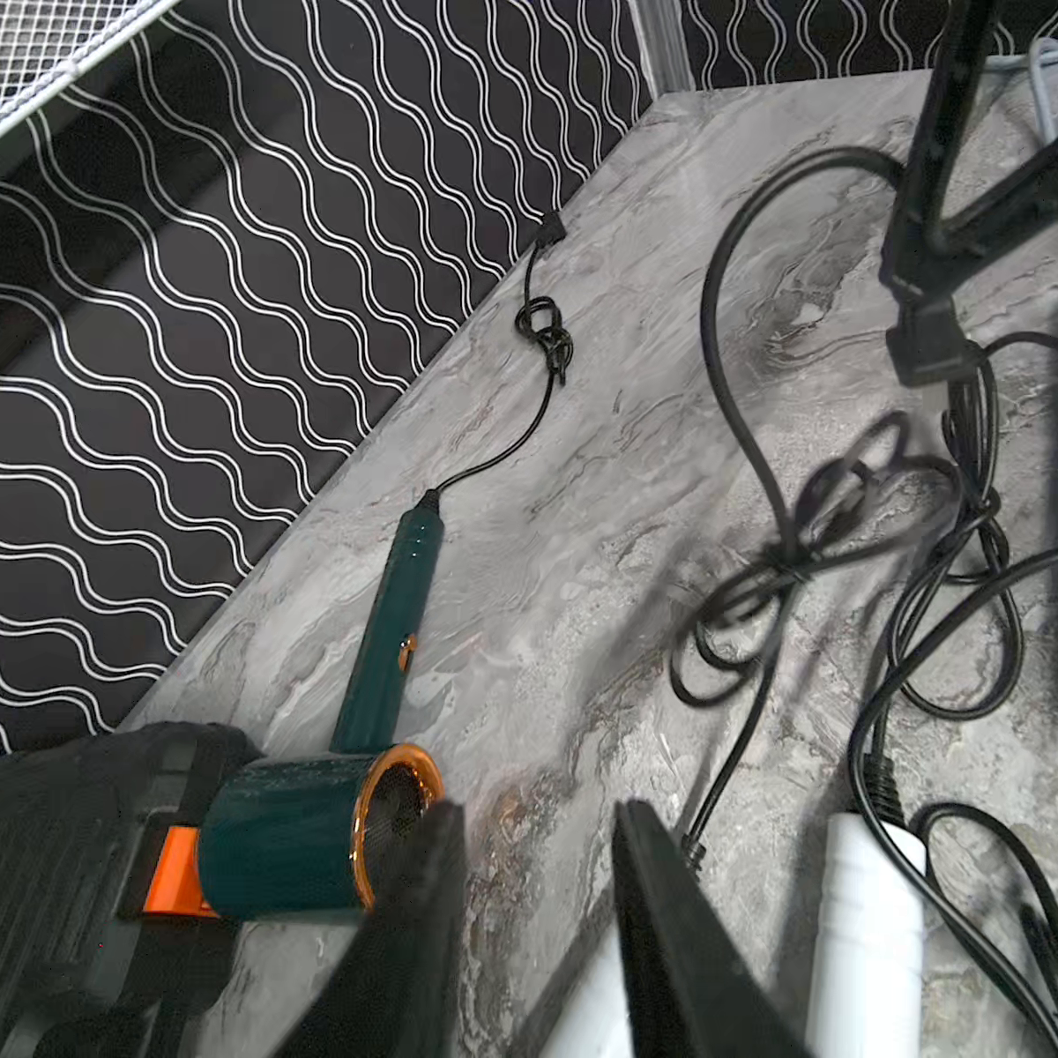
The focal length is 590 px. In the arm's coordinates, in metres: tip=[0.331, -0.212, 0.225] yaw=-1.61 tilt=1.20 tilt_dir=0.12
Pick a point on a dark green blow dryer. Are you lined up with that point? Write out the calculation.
Dark green blow dryer: at (310, 824)
Spot straight below the gripper: (742, 956)
Gap right in the image ≈ -0.173 m
Gap up in the image ≈ 0.047 m
Image right, in the arm's axes = (cos(yaw), sin(yaw)) = (cos(-1.61), sin(-1.61)) = (-0.039, -0.999)
Image up, in the arm's axes = (-sin(yaw), cos(yaw)) = (0.999, -0.039)
Move = gap right · image right + gap up · image up = -0.173 · (-0.039, -0.999) + 0.047 · (0.999, -0.039) = (0.054, 0.171) m
Goal = tip + move = (0.331, -0.212) + (0.054, 0.171) = (0.385, -0.041) m
Length of the move = √(0.054² + 0.171²) = 0.179 m
Lined up (within 0.02 m)? 0.179 ≥ 0.02, so no
